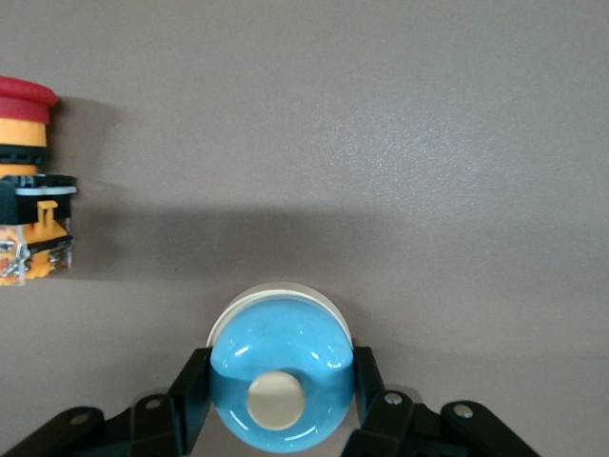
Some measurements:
viewer distance to point (544,46)	5.9 inches
viewer distance to point (88,296)	6.5 inches
viewer distance to the glossy blue dome-shaped bell located at (280,377)	4.9 inches
viewer distance to point (274,149)	6.2 inches
viewer distance to point (390,36)	5.9 inches
viewer distance to point (116,208)	6.3 inches
